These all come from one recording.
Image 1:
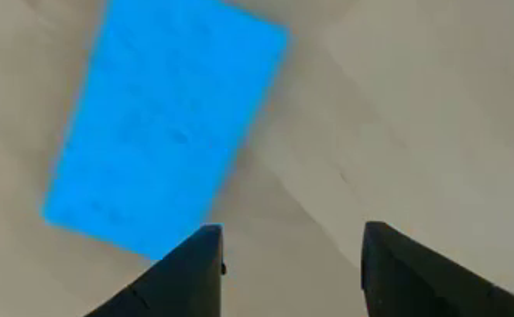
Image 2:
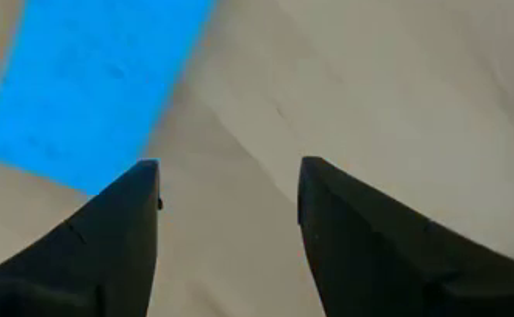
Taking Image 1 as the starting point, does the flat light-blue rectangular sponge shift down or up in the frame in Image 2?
Up.
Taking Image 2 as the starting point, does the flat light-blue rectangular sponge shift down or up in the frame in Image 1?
Down.
